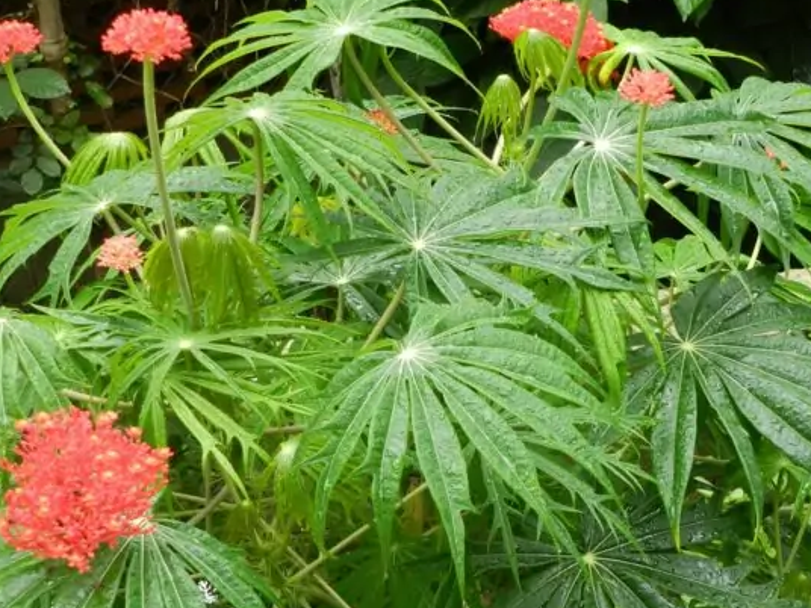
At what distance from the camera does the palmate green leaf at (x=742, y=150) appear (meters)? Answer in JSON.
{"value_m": 1.49}

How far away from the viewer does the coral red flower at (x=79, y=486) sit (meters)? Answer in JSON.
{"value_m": 1.27}

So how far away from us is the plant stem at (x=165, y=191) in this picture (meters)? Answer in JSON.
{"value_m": 1.38}

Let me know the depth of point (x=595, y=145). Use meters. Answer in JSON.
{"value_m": 1.52}

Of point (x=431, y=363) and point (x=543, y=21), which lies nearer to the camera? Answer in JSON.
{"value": "point (x=431, y=363)"}

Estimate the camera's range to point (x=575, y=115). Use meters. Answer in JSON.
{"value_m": 1.53}

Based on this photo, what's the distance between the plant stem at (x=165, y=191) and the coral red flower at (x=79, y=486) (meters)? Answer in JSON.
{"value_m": 0.22}

